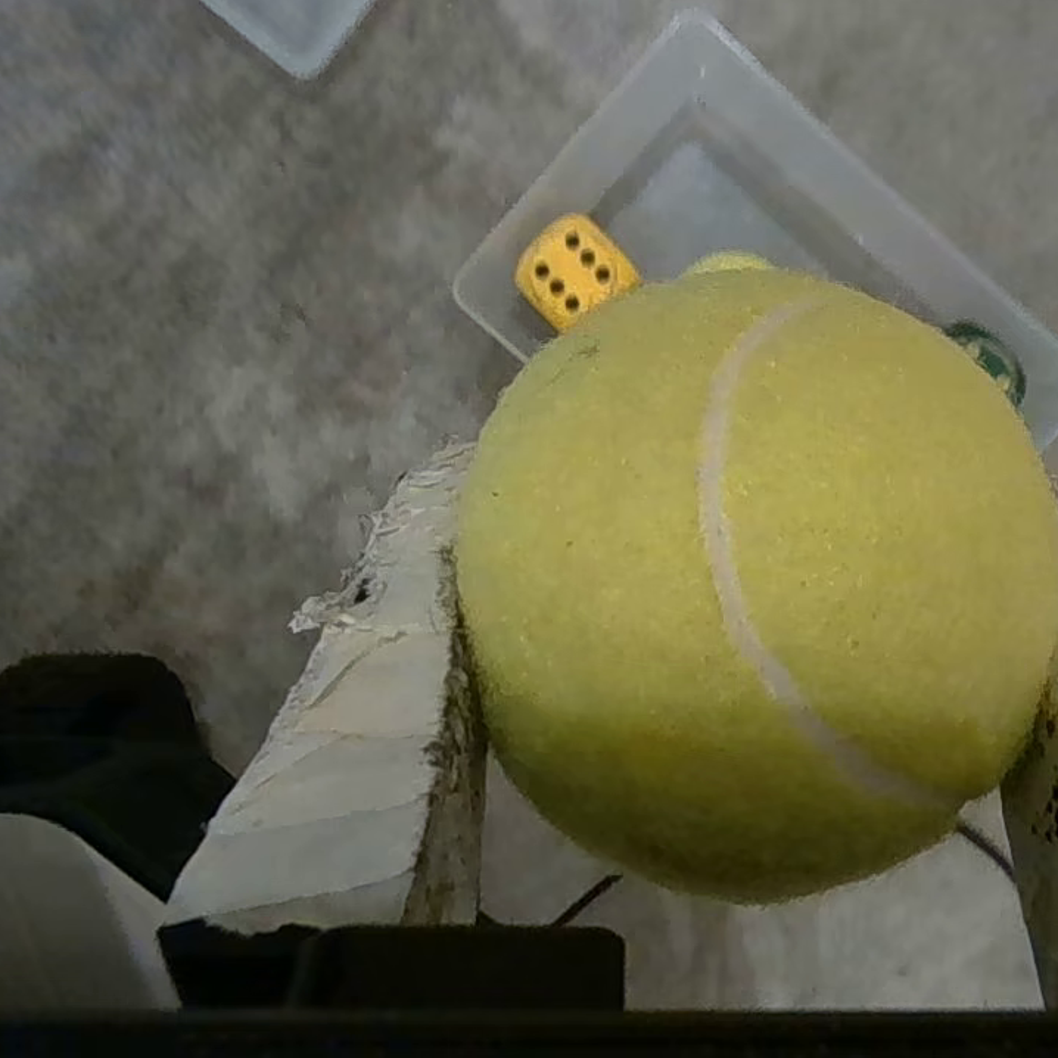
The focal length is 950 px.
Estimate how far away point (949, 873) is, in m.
0.551
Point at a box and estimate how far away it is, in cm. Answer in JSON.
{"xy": [822, 190], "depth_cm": 49.6}
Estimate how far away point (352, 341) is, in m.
0.538
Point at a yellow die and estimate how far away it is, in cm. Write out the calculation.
Position in the image: (578, 273)
Opposite edges: (526, 298), (612, 241)
Span in pixels = sqrt((612 - 526)**2 + (298 - 241)**2) = 103 px
Actual span ~ 5.2 cm
Depth = focal length * actual span / span in pixels = 950 * 5.2 / 103 = 48.0 cm
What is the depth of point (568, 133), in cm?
52.4
